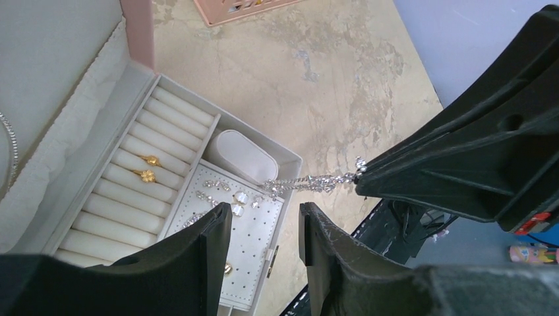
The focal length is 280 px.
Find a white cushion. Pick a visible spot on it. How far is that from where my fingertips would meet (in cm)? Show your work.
Where the fingertips would meet: pixel (268, 208), depth ≈ 14.8 cm
White cushion: pixel (245, 155), depth ≈ 27.4 cm
Ahead = object depth − fingertip depth = 27.4 − 14.8 = 12.6 cm
Right of the fingertips ≈ -2.9 cm
Down from the fingertips ≈ -3.0 cm
Straight-line distance = √(ahead² + right² + down²) = √(12.6² + (-2.9)² + (-3.0)²) = 13.3 cm
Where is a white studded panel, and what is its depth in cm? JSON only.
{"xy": [254, 227], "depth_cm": 27.5}
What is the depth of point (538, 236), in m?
0.691
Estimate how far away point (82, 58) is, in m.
0.168
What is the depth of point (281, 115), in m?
0.413
